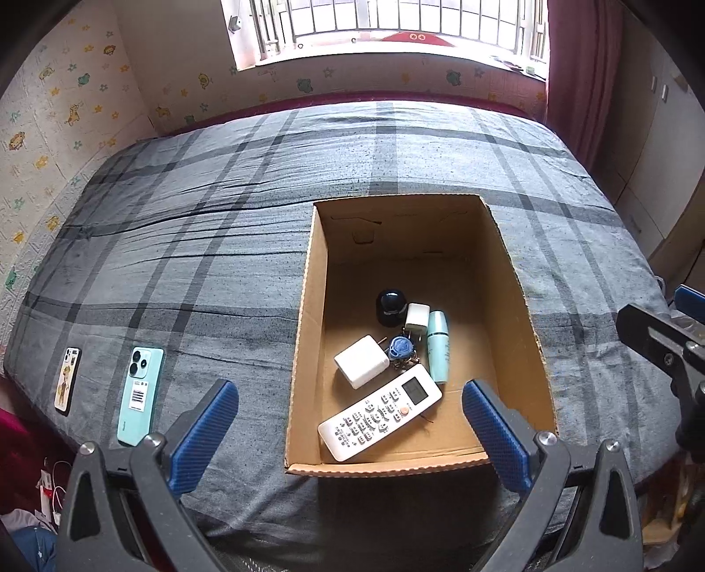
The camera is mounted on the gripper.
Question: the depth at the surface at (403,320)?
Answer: It's roughly 34.1 cm from the lens.

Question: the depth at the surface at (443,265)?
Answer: It's roughly 38.2 cm from the lens.

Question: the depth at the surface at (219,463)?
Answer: It's roughly 25.8 cm from the lens.

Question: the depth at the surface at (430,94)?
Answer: It's roughly 94.8 cm from the lens.

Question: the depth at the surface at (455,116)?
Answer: It's roughly 66.9 cm from the lens.

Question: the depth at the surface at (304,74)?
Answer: It's roughly 92.9 cm from the lens.

